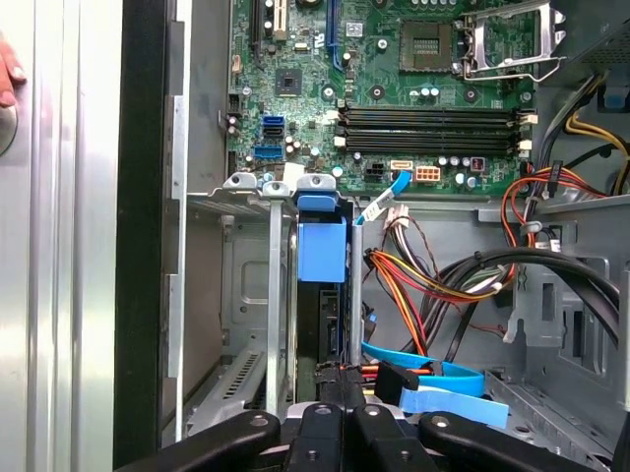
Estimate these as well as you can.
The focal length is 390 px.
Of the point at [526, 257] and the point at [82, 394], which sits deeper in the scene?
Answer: the point at [82, 394]
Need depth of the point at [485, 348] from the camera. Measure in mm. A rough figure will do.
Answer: approximately 324 mm
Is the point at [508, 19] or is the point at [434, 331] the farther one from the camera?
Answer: the point at [508, 19]
